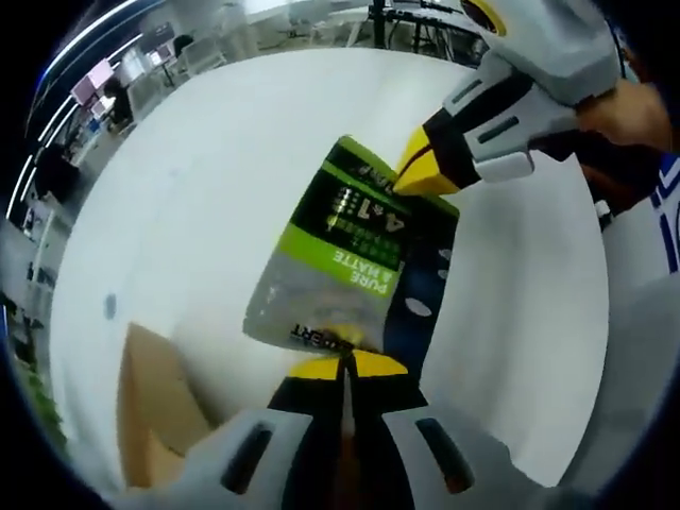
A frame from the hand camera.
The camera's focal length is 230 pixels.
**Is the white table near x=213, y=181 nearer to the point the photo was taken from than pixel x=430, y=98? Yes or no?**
Yes.

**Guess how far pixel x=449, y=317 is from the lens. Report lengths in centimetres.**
14.3 centimetres.

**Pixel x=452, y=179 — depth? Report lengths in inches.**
4.5 inches.

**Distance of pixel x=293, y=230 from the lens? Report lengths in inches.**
5.1 inches.

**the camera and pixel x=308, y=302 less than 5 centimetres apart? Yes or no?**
No.

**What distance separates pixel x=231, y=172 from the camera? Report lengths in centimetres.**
21.6 centimetres.

